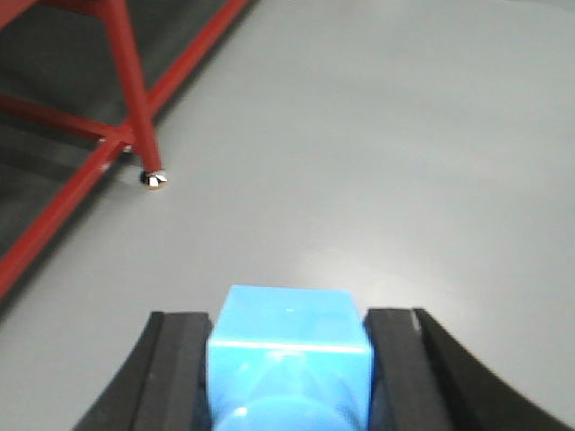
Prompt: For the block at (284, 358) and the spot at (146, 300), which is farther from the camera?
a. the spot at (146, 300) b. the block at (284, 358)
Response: a. the spot at (146, 300)

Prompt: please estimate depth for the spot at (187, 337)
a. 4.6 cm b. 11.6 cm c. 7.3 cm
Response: b. 11.6 cm

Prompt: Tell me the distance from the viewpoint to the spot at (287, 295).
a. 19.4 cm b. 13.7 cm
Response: b. 13.7 cm

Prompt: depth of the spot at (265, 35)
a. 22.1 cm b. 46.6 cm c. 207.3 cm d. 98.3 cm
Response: c. 207.3 cm

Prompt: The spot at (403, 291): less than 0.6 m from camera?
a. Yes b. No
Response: b. No

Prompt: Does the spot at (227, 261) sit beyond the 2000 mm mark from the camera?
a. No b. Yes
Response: a. No

